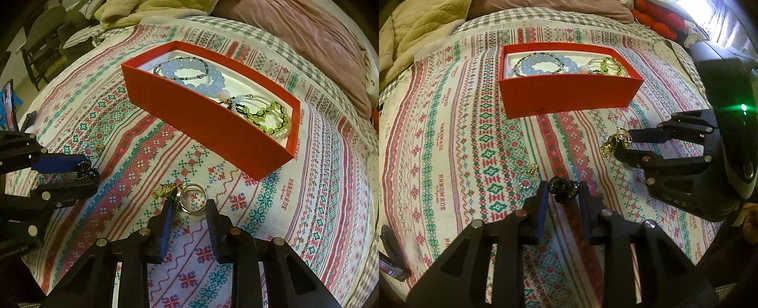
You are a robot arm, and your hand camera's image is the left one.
1. From where this photo was taken, how far away is the spot at (150, 69)?
5.3 inches
2. From where the camera is, is the red cardboard box near (213, 132) the more distant one compared to the spot at (154, 115)?
no
3. What is the depth separation between the spot at (123, 211) and the spot at (220, 162), the farther of the two?
0.9 inches
4. So how far away from us is the spot at (175, 189) in this picture?
4.8 inches
5. Is the spot at (144, 252) farther from the camera than the spot at (284, 111), or is it the other way around?
the spot at (284, 111)
